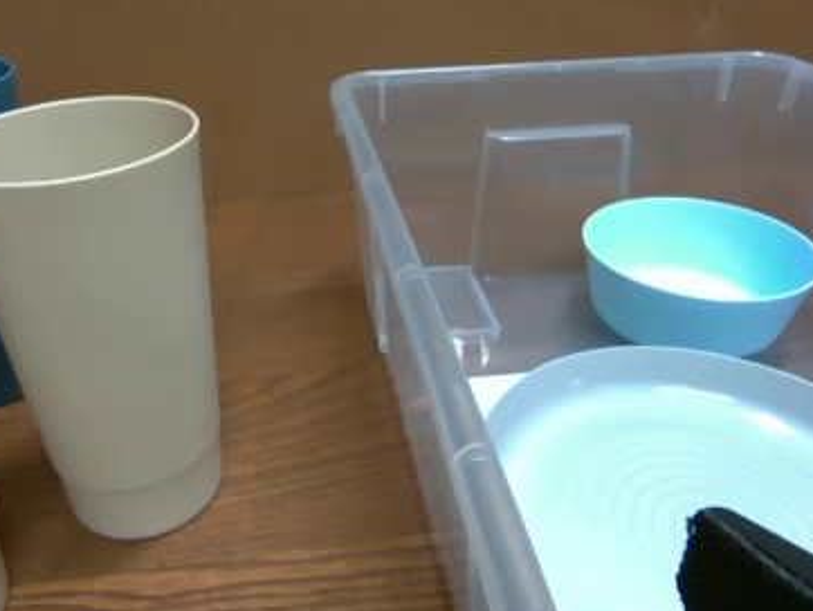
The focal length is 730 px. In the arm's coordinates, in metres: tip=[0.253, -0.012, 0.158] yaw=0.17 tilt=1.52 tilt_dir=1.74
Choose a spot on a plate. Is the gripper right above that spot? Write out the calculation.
Plate: pixel (645, 432)
Spot straight below the gripper: below the picture
Error right in the picture ≈ 0.137 m
Error up in the picture ≈ 0.181 m
Picture right, in the arm's axes = (cos(yaw), sin(yaw)) = (cos(0.17), sin(0.17)) = (0.986, 0.169)
Picture up, in the arm's axes = (-sin(yaw), cos(yaw)) = (-0.169, 0.986)
Move = error right × picture right + error up × picture up = 0.137 × (0.986, 0.169) + 0.181 × (-0.169, 0.986) = (0.104, 0.202) m
New position = tip + move = (0.253, -0.012) + (0.104, 0.202) = (0.357, 0.190) m
Distance to move = √(0.104² + 0.202²) = 0.227 m
Lined up (within 0.02 m)? 0.227 ≥ 0.02, so no
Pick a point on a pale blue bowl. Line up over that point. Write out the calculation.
Pale blue bowl: pixel (704, 272)
Spot straight below the gripper: below the picture
Error right in the picture ≈ 0.222 m
Error up in the picture ≈ 0.316 m
Picture right, in the arm's axes = (cos(yaw), sin(yaw)) = (cos(0.17), sin(0.17)) = (0.986, 0.169)
Picture up, in the arm's axes = (-sin(yaw), cos(yaw)) = (-0.169, 0.986)
Move = error right × picture right + error up × picture up = 0.222 × (0.986, 0.169) + 0.316 × (-0.169, 0.986) = (0.165, 0.349) m
New position = tip + move = (0.253, -0.012) + (0.165, 0.349) = (0.418, 0.337) m
Distance to move = √(0.165² + 0.349²) = 0.386 m
Lined up already (within 0.02 m)? 0.386 ≥ 0.02, so no
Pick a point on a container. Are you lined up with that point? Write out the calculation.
Container: pixel (495, 149)
Spot straight below the gripper: below the picture
Error right in the picture ≈ 0.098 m
Error up in the picture ≈ 0.359 m
Picture right, in the arm's axes = (cos(yaw), sin(yaw)) = (cos(0.17), sin(0.17)) = (0.986, 0.169)
Picture up, in the arm's axes = (-sin(yaw), cos(yaw)) = (-0.169, 0.986)
Move = error right × picture right + error up × picture up = 0.098 × (0.986, 0.169) + 0.359 × (-0.169, 0.986) = (0.036, 0.371) m
New position = tip + move = (0.253, -0.012) + (0.036, 0.371) = (0.289, 0.359) m
Distance to move = √(0.036² + 0.371²) = 0.373 m
Lined up (within 0.02 m)? 0.373 ≥ 0.02, so no
